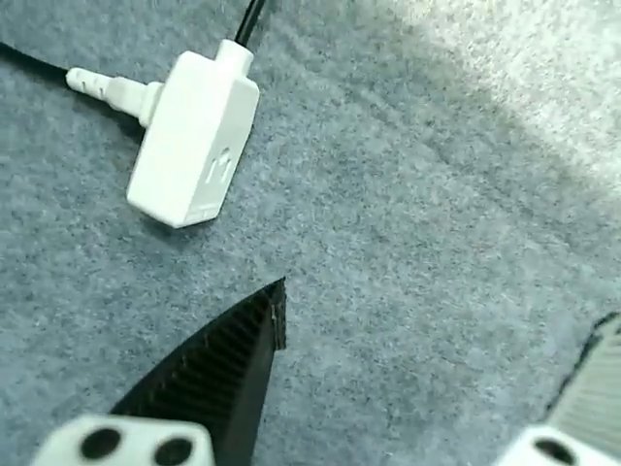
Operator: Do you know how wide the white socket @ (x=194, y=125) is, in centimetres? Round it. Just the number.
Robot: 3
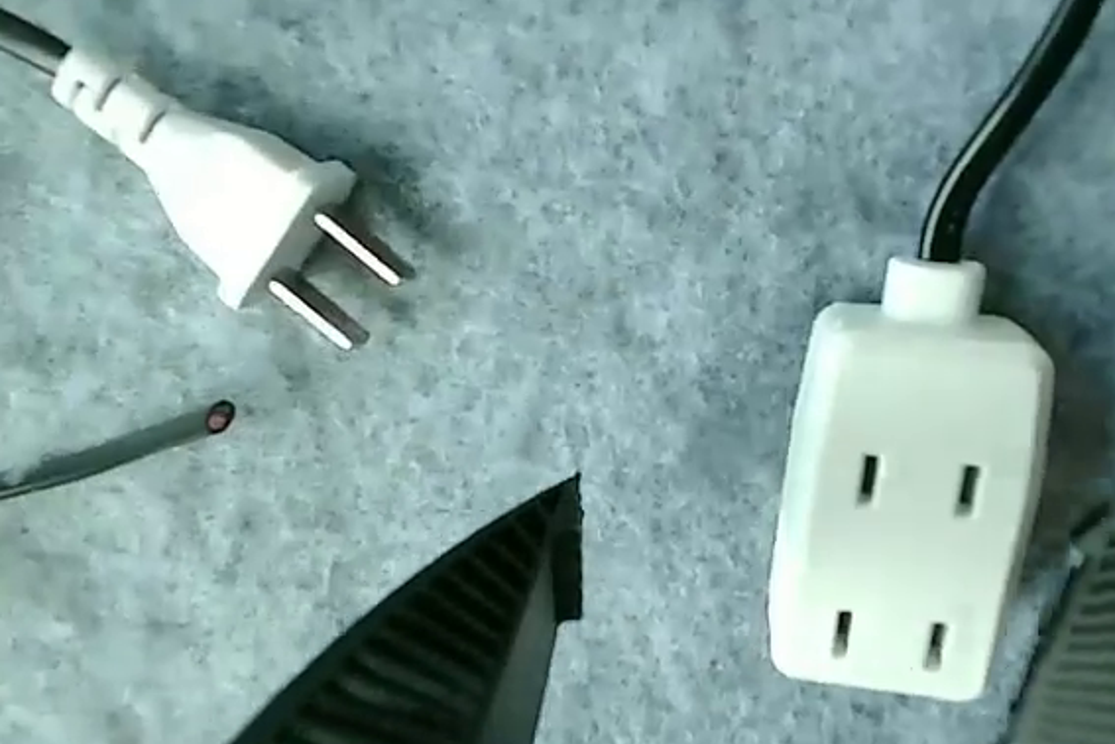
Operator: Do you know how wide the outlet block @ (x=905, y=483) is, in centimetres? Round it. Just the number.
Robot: 3
